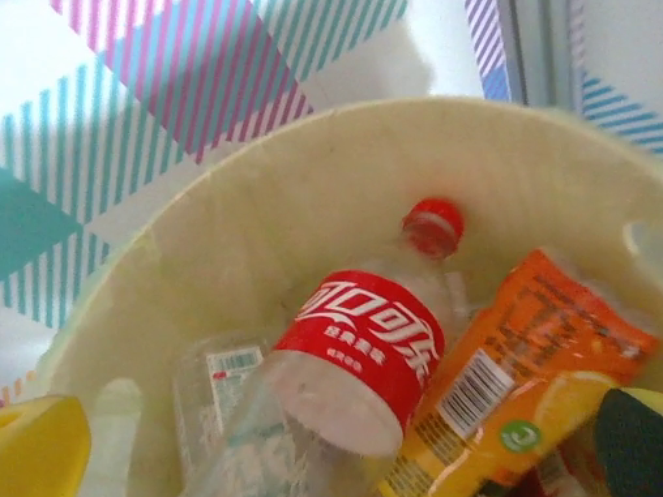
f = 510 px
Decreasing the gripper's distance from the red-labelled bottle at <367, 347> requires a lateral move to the right.
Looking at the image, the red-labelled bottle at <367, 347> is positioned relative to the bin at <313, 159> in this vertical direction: down.
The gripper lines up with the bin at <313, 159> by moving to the left.
